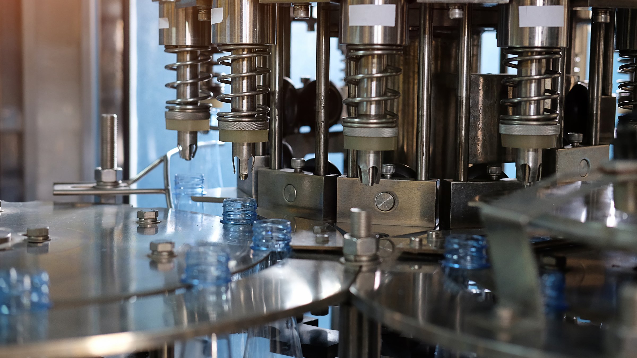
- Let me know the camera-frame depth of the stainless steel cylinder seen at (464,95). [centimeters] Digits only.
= 81.9
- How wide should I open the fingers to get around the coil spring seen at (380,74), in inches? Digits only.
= 1.6
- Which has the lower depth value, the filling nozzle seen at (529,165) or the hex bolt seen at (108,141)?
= filling nozzle
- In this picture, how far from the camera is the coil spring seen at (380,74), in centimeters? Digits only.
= 74.5
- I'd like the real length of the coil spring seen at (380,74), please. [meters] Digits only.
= 0.060
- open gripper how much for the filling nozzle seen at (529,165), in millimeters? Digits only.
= 19
